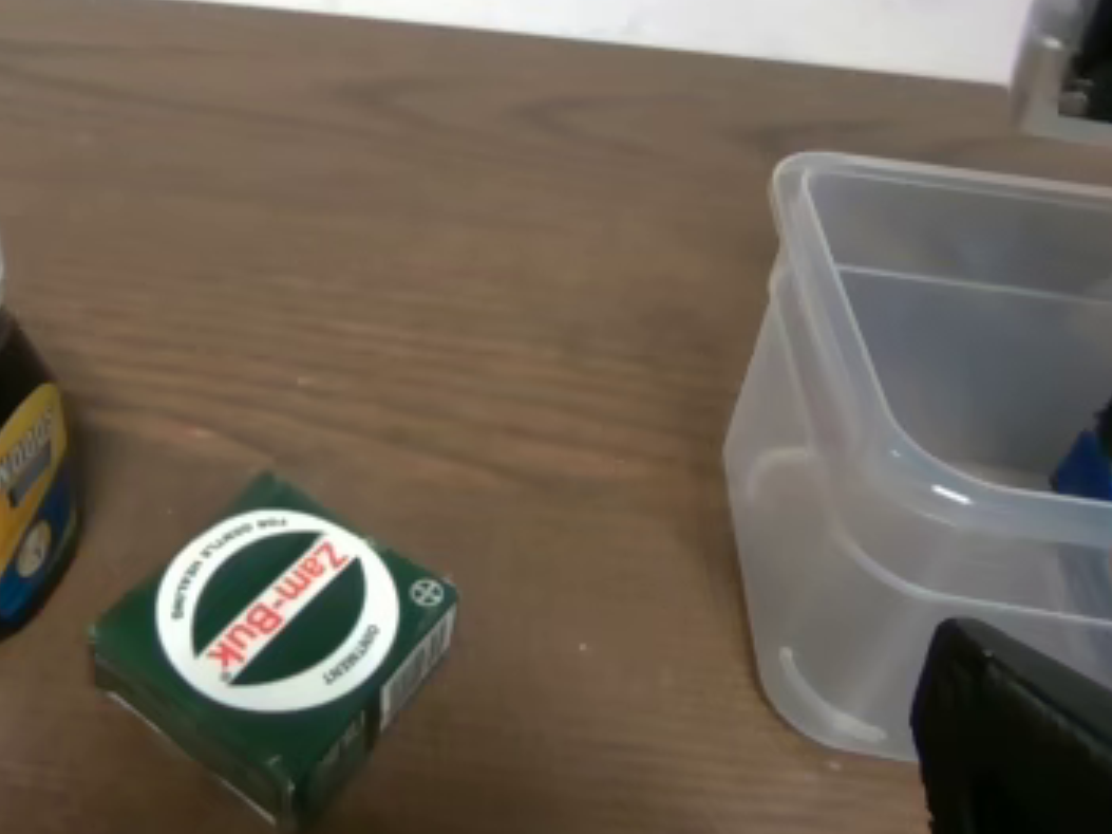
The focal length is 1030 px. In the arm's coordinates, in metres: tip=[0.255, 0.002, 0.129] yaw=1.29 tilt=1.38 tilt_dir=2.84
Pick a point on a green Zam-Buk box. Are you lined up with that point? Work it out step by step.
Green Zam-Buk box: at (267, 648)
Where the gripper would land if it went straight down: below the picture
Error right in the picture ≈ -0.019 m
Error up in the picture ≈ 0.084 m
Picture right, in the arm's axes = (cos(yaw), sin(yaw)) = (cos(1.29), sin(1.29)) = (0.277, 0.961)
Picture up, in the arm's axes = (-sin(yaw), cos(yaw)) = (-0.961, 0.277)
Move = error right * picture right + error up * picture up = -0.019 * (0.277, 0.961) + 0.084 * (-0.961, 0.277) = (-0.086, 0.005) m
Target = tip + move = (0.255, 0.002) + (-0.086, 0.005) = (0.169, 0.007) m
Distance to move = sqrt((-0.086)^2 + 0.005^2) = 0.086 m
Lined up (within 0.02 m)? 0.086 >= 0.02, so no
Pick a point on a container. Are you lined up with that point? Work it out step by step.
Container: at (964, 283)
Where the gripper would land if it went straight down: below the picture
Error right in the picture ≈ 0.174 m
Error up in the picture ≈ 0.195 m
Picture right, in the arm's axes = (cos(yaw), sin(yaw)) = (cos(1.29), sin(1.29)) = (0.277, 0.961)
Picture up, in the arm's axes = (-sin(yaw), cos(yaw)) = (-0.961, 0.277)
Move = error right * picture right + error up * picture up = 0.174 * (0.277, 0.961) + 0.195 * (-0.961, 0.277) = (-0.139, 0.221) m
Target = tip + move = (0.255, 0.002) + (-0.139, 0.221) = (0.116, 0.223) m
Distance to move = sqrt((-0.139)^2 + 0.221^2) = 0.261 m
Lined up (within 0.02 m)? 0.261 >= 0.02, so no
